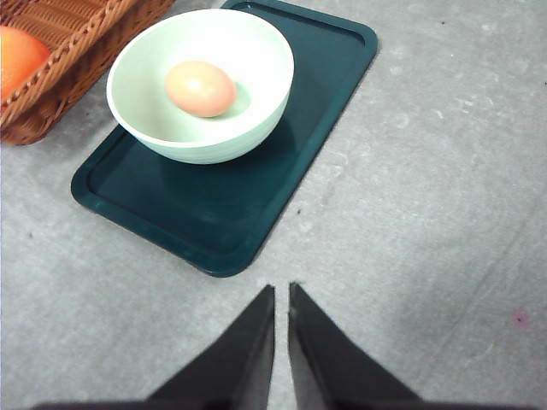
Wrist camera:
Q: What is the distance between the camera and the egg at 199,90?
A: About 28.9 centimeters.
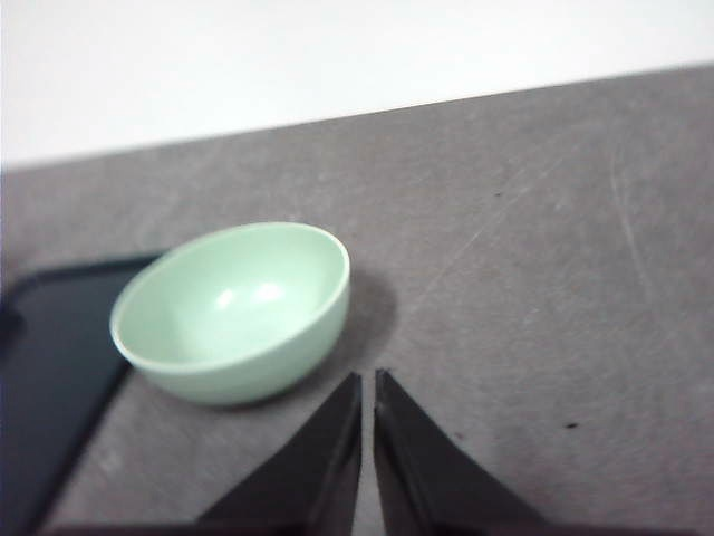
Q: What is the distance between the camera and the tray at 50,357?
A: About 35.3 centimeters.
